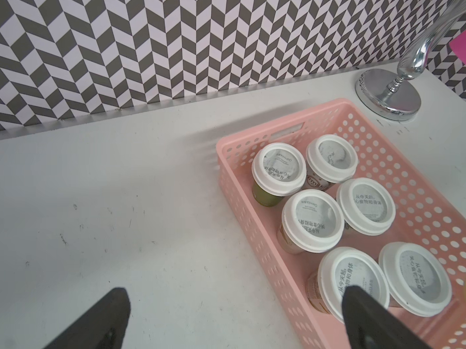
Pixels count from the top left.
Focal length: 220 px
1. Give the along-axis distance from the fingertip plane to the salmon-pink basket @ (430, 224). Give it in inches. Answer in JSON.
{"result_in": 7.3}
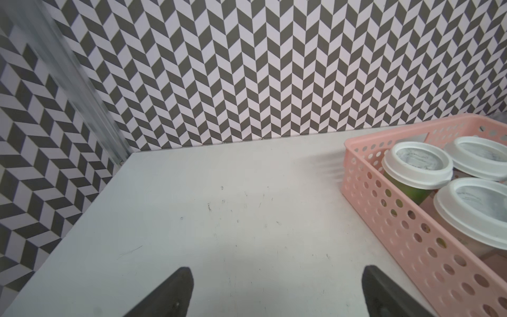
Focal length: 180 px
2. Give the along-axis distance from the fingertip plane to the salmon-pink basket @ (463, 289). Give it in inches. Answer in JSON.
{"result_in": 0.7}
